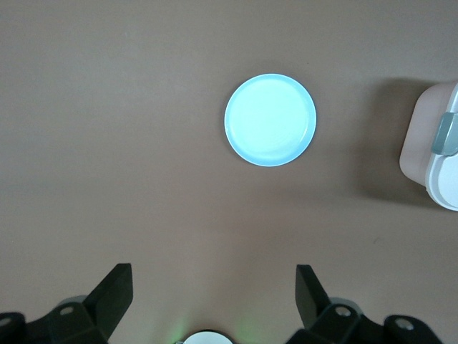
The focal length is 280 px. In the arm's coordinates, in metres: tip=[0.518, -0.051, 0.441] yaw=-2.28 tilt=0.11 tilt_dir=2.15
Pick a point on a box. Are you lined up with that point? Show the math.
Box: pixel (432, 154)
Where the gripper would land: (232, 164)
Gap right in the image ≈ 0.328 m
Gap up in the image ≈ 0.035 m
Image right, in the arm's axes = (cos(yaw), sin(yaw)) = (cos(-2.28), sin(-2.28)) = (-0.651, -0.759)
Image up, in the arm's axes = (-sin(yaw), cos(yaw)) = (0.759, -0.651)
Move = gap right * image right + gap up * image up = 0.328 * (-0.651, -0.759) + 0.035 * (0.759, -0.651) = (-0.187, -0.272) m
Goal = tip + move = (0.518, -0.051) + (-0.187, -0.272) = (0.331, -0.323) m
Distance to move = sqrt((-0.187)^2 + (-0.272)^2) = 0.330 m
Lined up (within 0.02 m)? 0.330 >= 0.02, so no
